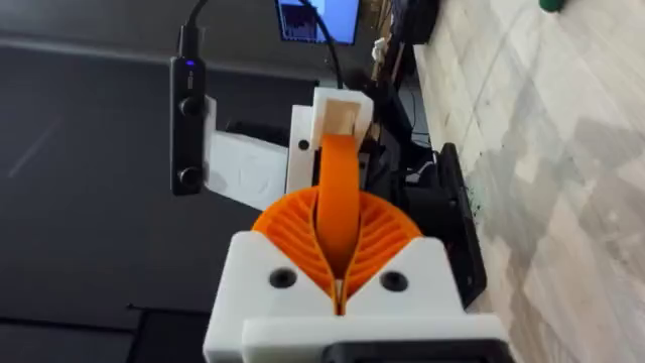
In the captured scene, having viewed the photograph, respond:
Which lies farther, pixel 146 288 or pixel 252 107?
pixel 252 107

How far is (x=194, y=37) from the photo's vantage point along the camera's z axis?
1.035 feet

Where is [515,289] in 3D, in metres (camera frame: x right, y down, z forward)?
(0.158, 0.096, 0.309)

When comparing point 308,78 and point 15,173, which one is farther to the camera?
point 308,78

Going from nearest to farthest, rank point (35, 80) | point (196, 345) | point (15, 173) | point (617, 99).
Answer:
point (617, 99) → point (196, 345) → point (15, 173) → point (35, 80)

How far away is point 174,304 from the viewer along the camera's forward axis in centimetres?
220.8

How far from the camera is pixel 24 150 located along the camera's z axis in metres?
2.76

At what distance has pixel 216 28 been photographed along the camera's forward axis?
3.12 meters

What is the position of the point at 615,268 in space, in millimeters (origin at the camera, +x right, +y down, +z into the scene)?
(166, 53, 212)

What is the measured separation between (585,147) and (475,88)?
0.670 feet

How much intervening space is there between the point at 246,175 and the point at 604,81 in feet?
0.88

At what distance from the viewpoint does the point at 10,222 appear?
96.33 inches

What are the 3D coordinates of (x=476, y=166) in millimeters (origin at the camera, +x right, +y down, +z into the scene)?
(166, -10, 410)

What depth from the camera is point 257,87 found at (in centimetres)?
337.2

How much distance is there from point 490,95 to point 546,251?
0.614 feet

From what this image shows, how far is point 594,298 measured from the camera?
0.22 meters

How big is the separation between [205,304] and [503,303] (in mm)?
2188

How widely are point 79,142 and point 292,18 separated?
213.9 cm

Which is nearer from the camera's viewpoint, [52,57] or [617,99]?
[617,99]

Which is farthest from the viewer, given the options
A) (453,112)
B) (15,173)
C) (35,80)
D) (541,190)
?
(35,80)

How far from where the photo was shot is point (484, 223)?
1.237 feet

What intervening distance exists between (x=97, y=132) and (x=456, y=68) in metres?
3.09

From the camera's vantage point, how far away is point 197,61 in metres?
0.32
